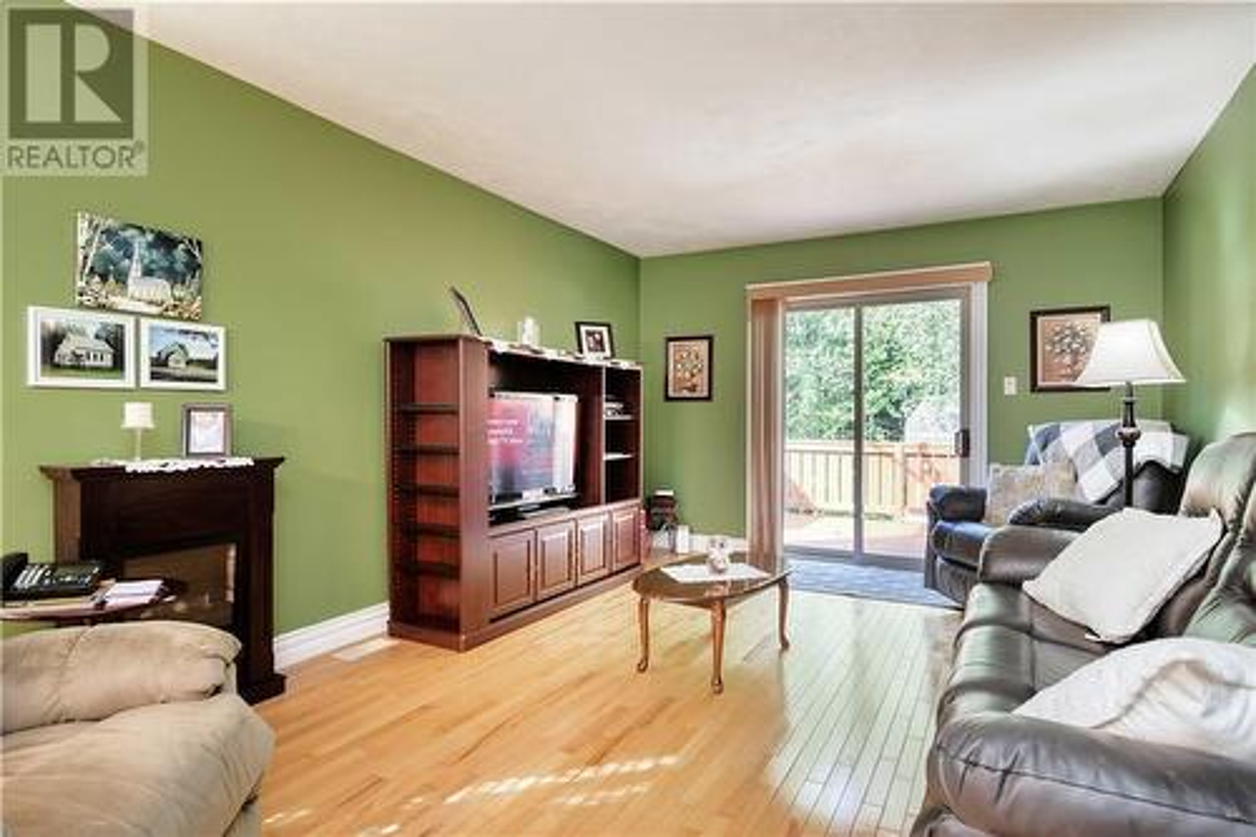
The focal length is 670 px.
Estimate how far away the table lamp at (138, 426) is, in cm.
226.2
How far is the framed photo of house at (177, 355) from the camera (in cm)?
260.5
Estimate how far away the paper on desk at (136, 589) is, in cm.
201.0
